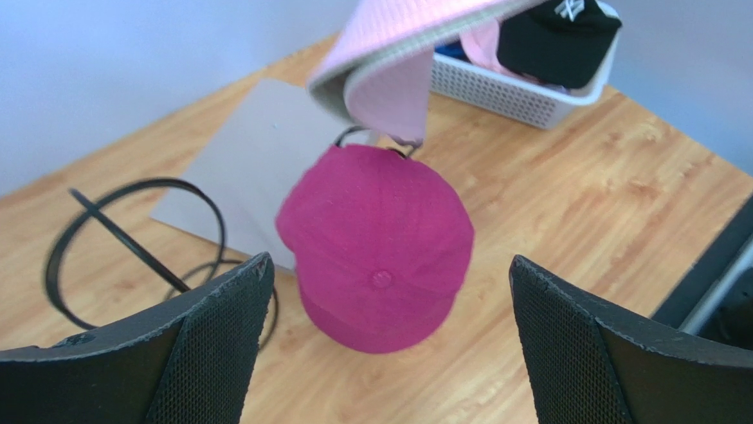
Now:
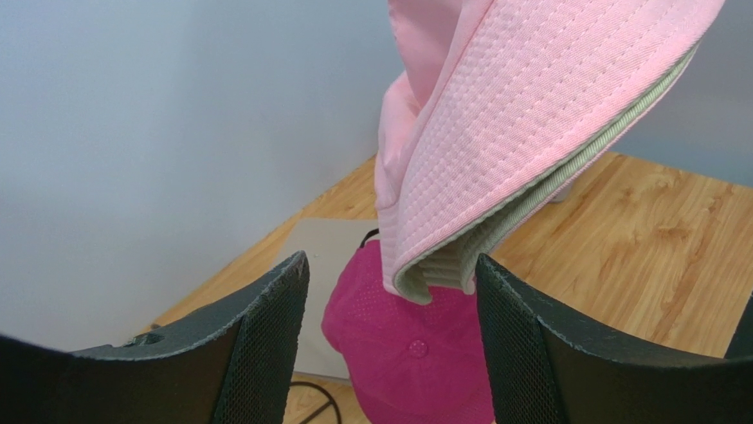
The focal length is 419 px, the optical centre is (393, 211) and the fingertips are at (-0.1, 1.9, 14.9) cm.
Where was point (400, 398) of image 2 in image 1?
[352, 316]
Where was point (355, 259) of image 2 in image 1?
[328, 160]
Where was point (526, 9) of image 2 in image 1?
out of view
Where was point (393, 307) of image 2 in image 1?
[364, 231]
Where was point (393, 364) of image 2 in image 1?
[351, 287]
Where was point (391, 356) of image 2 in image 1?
[351, 280]
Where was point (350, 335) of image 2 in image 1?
[309, 247]
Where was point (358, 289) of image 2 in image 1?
[329, 201]
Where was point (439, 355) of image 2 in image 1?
[403, 289]
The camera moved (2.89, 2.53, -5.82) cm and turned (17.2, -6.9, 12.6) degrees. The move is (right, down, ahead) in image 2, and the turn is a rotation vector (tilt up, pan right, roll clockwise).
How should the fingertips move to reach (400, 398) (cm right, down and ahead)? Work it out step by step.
In image 1: (352, 316)
Lens distortion: small
With the camera's turn undone = (352, 316) rotated by (-17.2, 6.9, -12.6) degrees = (443, 466)
Shift in y = 466 - 398 = 68 px
Pixels from centre = 466 - 211 = 255 px
Depth = (focal length * move down - pixels from centre * move ahead) / shift = (419 * 2.53 - 255 * (-5.82)) / 68 = (1060.07 - (-1484.1)) / 68 = 2544.17 / 68 = 37.4 cm
Right of the camera = (x - centre x) * depth / focal length = (400 - 393) * 37.4 / 419 = 0.6 cm
Down from the camera = (y - centre y) * depth / focal length = (398 - 211) * 37.4 / 419 = 16.7 cm
Offset = (right, down, depth) - fingertips = (0.6, 16.7, 37.4) - (-0.1, 1.9, 14.9) = (0.7, 14.8, 22.5) cm
Between the fingers? no
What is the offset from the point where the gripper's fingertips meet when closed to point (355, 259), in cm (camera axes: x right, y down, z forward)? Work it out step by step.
In image 1: (328, 160)
Lens distortion: small
With the camera's turn undone = (328, 160) rotated by (-17.2, 6.9, -12.6) degrees = (383, 296)
Shift in y = 296 - 259 = 37 px
Pixels from centre = 296 - 211 = 85 px
Depth = (focal length * move down - pixels from centre * move ahead) / shift = (419 * 2.53 - 85 * (-5.82)) / 37 = (1060.07 - (-494.7)) / 37 = 1554.77 / 37 = 42.0 cm
Right of the camera = (x - centre x) * depth / focal length = (355 - 393) * 42.0 / 419 = -3.8 cm
Down from the camera = (y - centre y) * depth / focal length = (259 - 211) * 42.0 / 419 = 4.8 cm
Offset = (right, down, depth) - fingertips = (-3.8, 4.8, 42.0) - (-0.1, 1.9, 14.9) = (-3.7, 2.9, 27.1) cm
Between the fingers? no
